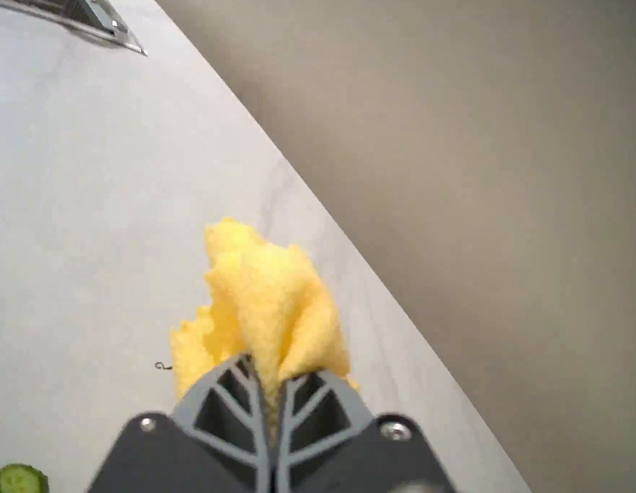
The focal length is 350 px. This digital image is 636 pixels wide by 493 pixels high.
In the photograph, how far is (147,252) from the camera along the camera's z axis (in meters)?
0.321

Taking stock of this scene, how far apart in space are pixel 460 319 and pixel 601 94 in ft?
1.894

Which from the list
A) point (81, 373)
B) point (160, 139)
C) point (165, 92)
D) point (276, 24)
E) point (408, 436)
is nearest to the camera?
point (408, 436)

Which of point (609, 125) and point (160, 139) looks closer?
point (160, 139)

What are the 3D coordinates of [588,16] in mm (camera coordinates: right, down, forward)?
(585, -486, 641)

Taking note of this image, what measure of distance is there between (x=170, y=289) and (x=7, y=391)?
0.535 feet

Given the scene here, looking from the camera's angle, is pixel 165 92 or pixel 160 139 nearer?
pixel 160 139

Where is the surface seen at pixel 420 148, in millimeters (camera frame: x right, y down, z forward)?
(242, -229, 832)

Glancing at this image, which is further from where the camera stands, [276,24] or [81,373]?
[276,24]

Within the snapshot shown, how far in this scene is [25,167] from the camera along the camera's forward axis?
26.9 centimetres

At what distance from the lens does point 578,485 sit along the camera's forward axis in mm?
763

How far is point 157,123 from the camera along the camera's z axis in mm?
494

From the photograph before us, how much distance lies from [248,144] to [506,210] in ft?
1.890

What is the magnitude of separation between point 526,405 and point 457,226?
46.4cm

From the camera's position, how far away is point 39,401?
0.176m

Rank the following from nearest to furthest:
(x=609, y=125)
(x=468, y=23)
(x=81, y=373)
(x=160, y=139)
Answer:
(x=81, y=373)
(x=160, y=139)
(x=609, y=125)
(x=468, y=23)

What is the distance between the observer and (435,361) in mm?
692

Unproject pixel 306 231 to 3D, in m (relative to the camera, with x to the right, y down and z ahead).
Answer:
(-0.018, -0.028, 0.635)

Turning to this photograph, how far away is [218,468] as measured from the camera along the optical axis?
0.059 metres

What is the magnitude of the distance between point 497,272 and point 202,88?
2.539 feet

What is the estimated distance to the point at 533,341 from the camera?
78.7 cm

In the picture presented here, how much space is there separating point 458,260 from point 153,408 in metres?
0.753

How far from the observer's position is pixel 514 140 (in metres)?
0.751
